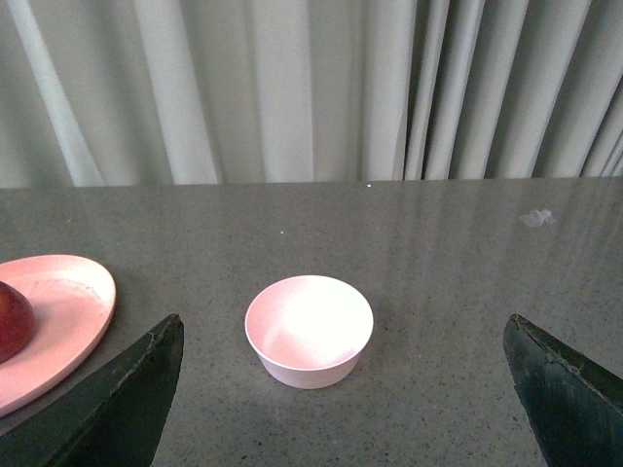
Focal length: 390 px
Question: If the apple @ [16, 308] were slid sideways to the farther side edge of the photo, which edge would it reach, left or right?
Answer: Right

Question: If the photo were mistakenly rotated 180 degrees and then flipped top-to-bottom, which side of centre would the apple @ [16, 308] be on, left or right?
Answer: Right

